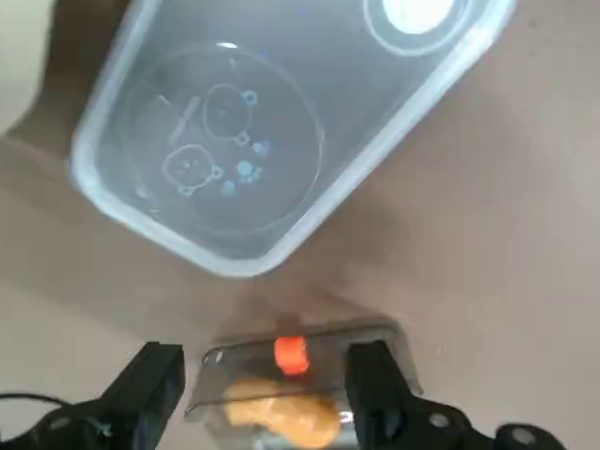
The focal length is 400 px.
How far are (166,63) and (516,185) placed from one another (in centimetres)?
16.5

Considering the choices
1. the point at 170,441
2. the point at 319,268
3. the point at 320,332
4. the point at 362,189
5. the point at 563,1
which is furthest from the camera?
the point at 170,441

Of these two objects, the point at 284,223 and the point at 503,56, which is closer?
the point at 503,56

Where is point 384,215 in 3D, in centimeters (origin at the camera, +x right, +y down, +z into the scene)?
(4.2, -0.5, 19.7)

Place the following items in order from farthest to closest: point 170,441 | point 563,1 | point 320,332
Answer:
1. point 170,441
2. point 320,332
3. point 563,1

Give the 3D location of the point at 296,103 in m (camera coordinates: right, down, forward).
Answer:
(-0.002, -0.051, 0.166)

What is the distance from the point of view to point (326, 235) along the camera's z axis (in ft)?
0.669

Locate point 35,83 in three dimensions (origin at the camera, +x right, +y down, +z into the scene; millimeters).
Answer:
(-80, -43, 116)

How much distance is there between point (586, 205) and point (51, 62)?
24.9cm

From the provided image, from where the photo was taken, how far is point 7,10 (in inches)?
3.30

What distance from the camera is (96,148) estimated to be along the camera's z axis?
17.9 centimetres

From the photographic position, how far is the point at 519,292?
0.222 meters

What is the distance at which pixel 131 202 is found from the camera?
0.195 m

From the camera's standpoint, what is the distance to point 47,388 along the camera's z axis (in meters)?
0.287

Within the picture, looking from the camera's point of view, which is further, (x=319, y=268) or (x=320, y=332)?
(x=320, y=332)

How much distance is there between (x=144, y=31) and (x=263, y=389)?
0.180 metres

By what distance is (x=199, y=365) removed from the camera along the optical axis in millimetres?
266

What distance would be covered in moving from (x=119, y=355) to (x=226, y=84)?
0.657ft

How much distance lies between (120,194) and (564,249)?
227mm

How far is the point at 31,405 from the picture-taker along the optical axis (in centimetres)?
30.0

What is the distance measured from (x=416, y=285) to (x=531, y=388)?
0.131 m

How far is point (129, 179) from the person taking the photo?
0.188 m

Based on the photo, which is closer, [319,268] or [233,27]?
[233,27]
